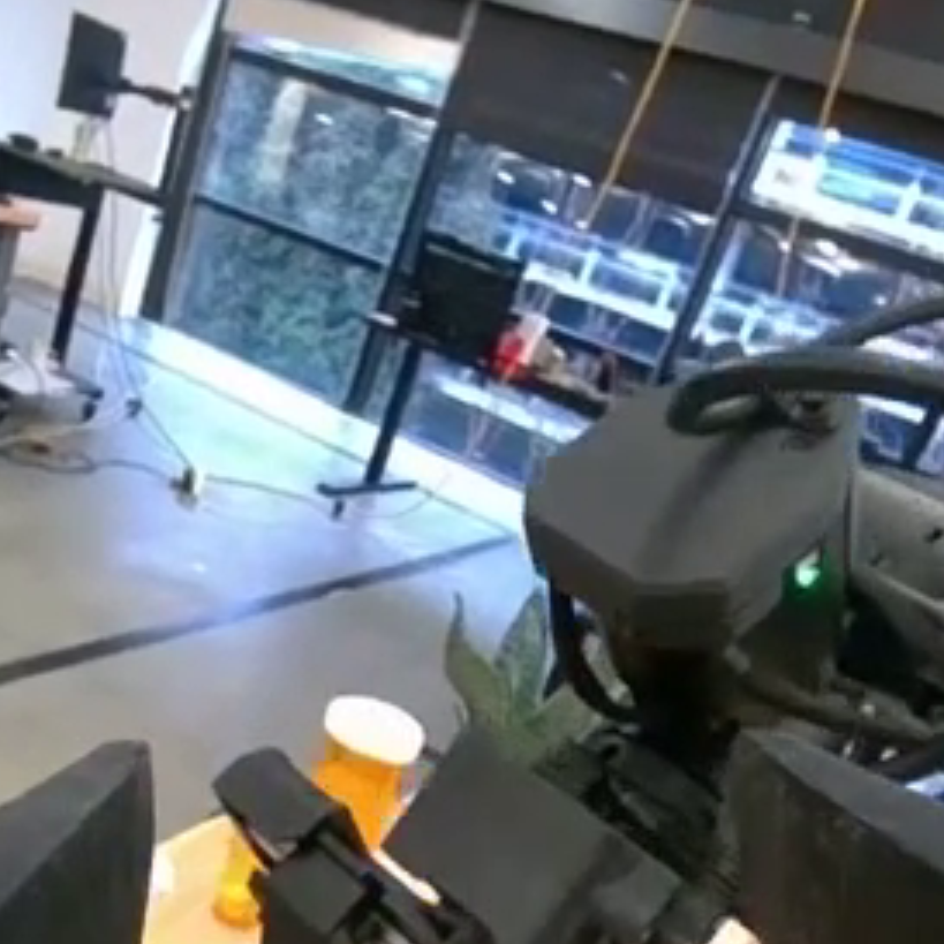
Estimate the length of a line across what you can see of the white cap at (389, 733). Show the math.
Physical size ≈ 4.7 cm
Opposite edges: (326, 712), (424, 745)
Size in pixels = sqrt((424 - 326)^2 + (745 - 712)^2) = 103 px
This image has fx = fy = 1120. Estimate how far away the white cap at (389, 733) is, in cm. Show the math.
Depth = focal length * physical size / size in pixels = 1120 * 4.7 / 103 = 51.1 cm
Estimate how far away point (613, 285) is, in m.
4.676
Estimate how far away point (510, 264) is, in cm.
446.3
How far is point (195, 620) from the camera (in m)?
3.256
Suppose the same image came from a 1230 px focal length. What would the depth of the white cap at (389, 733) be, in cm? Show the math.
Depth = focal length * physical size / size in pixels = 1230 * 4.7 / 103 = 56.1 cm
